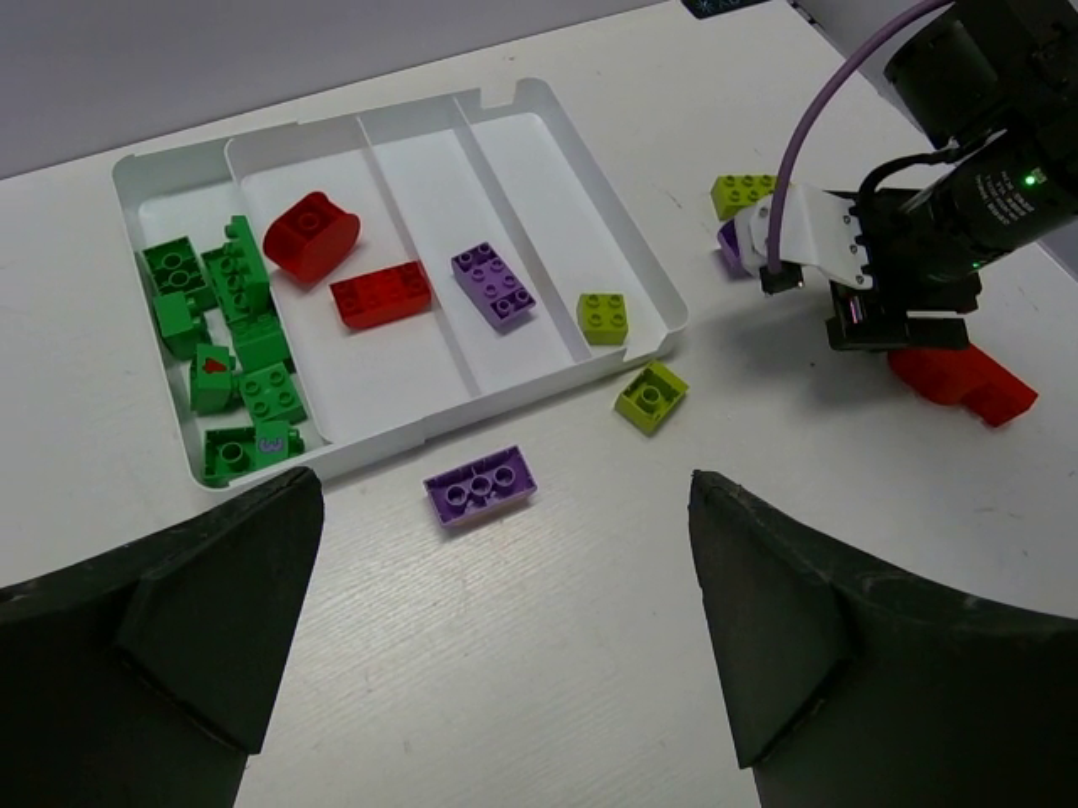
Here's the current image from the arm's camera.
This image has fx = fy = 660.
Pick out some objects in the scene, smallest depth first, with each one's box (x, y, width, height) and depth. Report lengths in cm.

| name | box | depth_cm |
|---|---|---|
| green toy brick | [202, 421, 103, 65] | 40.4 |
| green toy brick | [189, 343, 48, 73] | 41.7 |
| green toy brick | [239, 364, 68, 60] | 41.7 |
| green toy brick | [231, 311, 60, 61] | 41.7 |
| green toy brick | [152, 291, 59, 69] | 41.8 |
| purple toy brick | [424, 446, 113, 81] | 42.2 |
| green toy brick | [222, 215, 49, 100] | 43.3 |
| red toy brick | [263, 192, 97, 91] | 44.7 |
| green toy brick | [143, 237, 73, 74] | 45.5 |
| green toy brick | [615, 362, 74, 74] | 45.7 |
| red toy brick | [330, 261, 101, 69] | 45.8 |
| green toy brick | [202, 246, 68, 79] | 46.0 |
| purple toy brick | [453, 242, 83, 90] | 46.8 |
| green toy brick | [576, 293, 52, 52] | 46.8 |
| white divided tray | [113, 79, 574, 401] | 53.1 |

